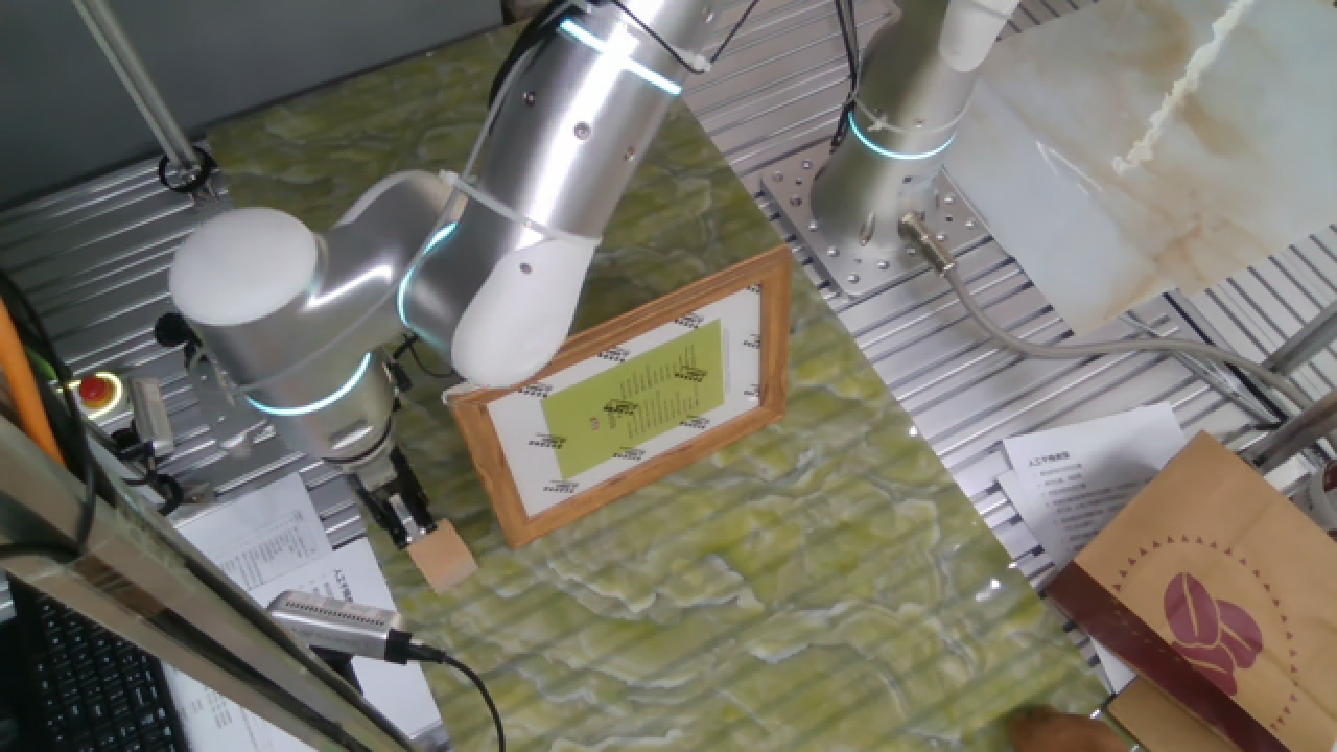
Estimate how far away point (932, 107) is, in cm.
101.9
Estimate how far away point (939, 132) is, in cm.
106.0
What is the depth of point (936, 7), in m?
0.902
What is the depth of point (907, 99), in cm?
101.4
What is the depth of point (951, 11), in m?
0.893
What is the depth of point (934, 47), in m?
0.947
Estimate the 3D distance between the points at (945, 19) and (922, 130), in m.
0.159
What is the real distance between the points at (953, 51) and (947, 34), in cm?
2.7
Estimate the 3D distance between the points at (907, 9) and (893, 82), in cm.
8.7
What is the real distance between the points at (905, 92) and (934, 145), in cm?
9.4
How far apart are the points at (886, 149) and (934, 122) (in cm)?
6.3
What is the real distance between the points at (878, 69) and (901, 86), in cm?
3.2
